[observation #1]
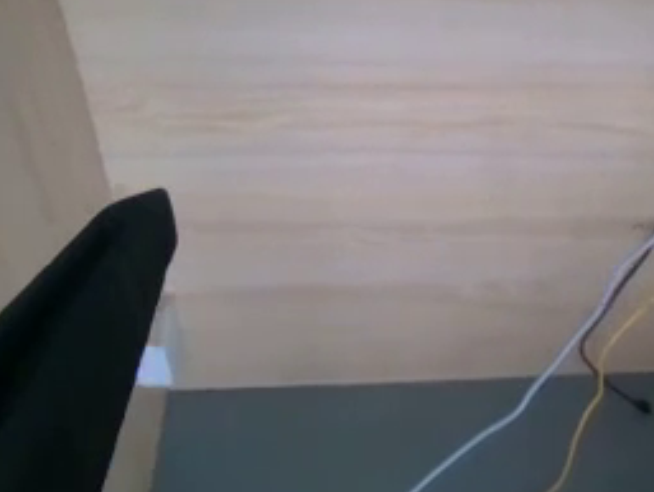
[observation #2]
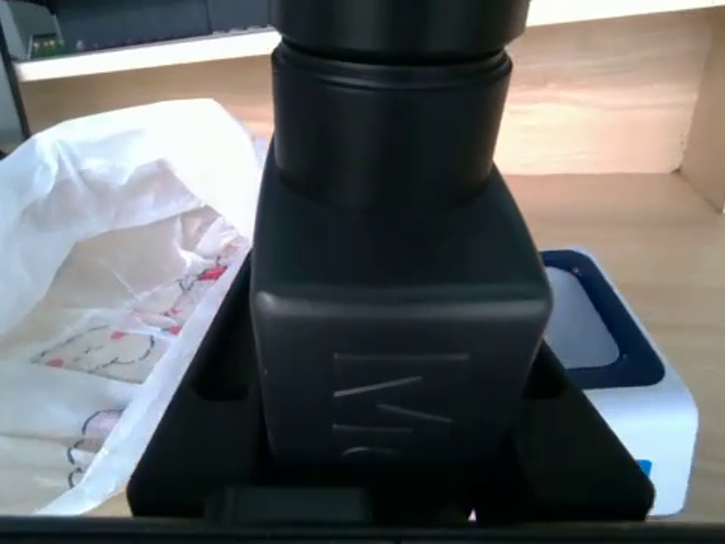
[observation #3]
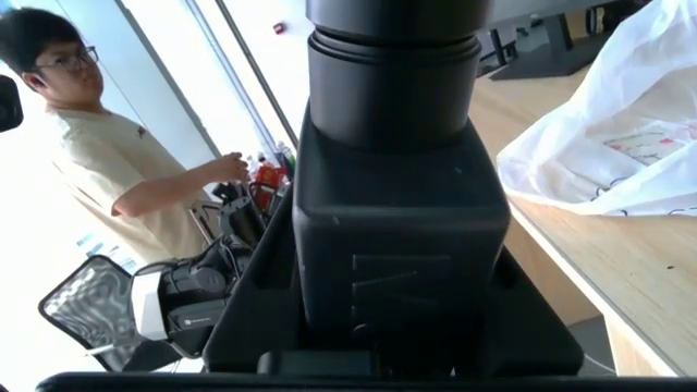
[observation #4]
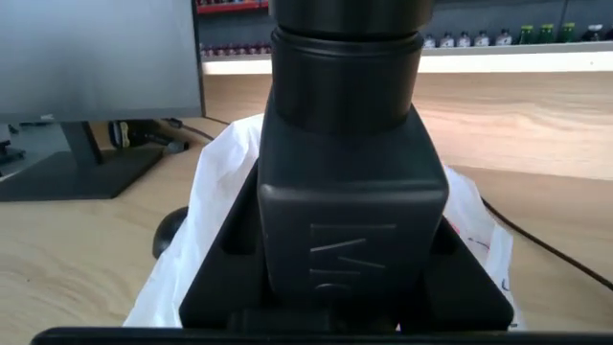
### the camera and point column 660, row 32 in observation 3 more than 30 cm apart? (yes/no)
Yes

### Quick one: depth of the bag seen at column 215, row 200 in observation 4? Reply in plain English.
The bag seen at column 215, row 200 in observation 4 sits 28.7 cm from the camera.

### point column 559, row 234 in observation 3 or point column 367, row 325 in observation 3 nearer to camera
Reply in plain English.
Of the two, point column 559, row 234 in observation 3 and point column 367, row 325 in observation 3, the one nearest the camera is point column 367, row 325 in observation 3.

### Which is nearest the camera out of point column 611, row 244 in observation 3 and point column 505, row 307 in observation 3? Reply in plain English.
Of point column 611, row 244 in observation 3 and point column 505, row 307 in observation 3, the shallower in depth is point column 505, row 307 in observation 3.

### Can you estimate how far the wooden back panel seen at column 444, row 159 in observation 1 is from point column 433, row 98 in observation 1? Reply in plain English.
The Euclidean distance from point column 433, row 98 in observation 1 to the wooden back panel seen at column 444, row 159 in observation 1 measures 8.3 cm.

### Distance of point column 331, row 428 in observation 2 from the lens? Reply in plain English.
The distance from the camera to point column 331, row 428 in observation 2 is 6.8 cm.

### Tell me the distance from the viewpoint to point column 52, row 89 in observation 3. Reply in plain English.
Along the camera's viewing axis, point column 52, row 89 in observation 3 is 105.0 cm out.

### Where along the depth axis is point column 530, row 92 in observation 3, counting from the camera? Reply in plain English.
Looking through the camera, point column 530, row 92 in observation 3 is about 75.5 cm away.

